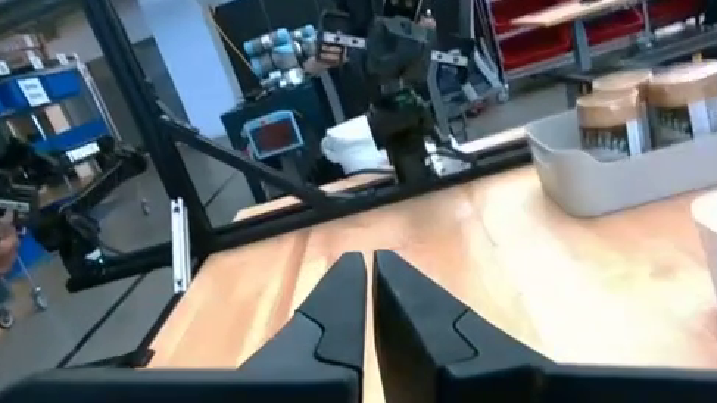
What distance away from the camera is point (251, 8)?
3.53 metres

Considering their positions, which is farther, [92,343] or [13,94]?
[13,94]

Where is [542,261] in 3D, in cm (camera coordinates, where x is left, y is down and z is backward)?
(-17.8, 5.8, -48.0)

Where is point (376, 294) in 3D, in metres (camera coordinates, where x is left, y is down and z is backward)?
(-0.003, 0.018, -0.091)

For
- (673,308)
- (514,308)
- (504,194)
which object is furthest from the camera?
(504,194)

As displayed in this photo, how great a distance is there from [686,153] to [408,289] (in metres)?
0.53

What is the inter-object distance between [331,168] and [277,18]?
1445 mm

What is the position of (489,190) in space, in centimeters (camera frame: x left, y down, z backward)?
(-17.9, -1.6, -67.3)

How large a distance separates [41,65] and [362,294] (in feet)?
14.76

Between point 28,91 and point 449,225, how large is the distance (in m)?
3.84

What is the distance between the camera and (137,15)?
4.05m

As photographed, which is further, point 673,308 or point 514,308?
point 514,308

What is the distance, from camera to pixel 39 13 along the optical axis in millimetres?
3750

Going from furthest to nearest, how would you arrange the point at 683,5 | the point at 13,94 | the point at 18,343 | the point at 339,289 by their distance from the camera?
the point at 683,5, the point at 13,94, the point at 18,343, the point at 339,289

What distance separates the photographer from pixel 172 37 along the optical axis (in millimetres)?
4124

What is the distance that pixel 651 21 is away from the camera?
4.32 m

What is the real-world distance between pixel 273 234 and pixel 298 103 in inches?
83.76

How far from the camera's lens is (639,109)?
0.50m

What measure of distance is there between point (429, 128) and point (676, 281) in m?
0.38

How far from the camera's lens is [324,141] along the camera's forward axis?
2604mm

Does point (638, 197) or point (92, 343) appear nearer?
point (638, 197)

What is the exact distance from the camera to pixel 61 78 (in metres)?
3.58

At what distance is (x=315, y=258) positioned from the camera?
0.64 metres
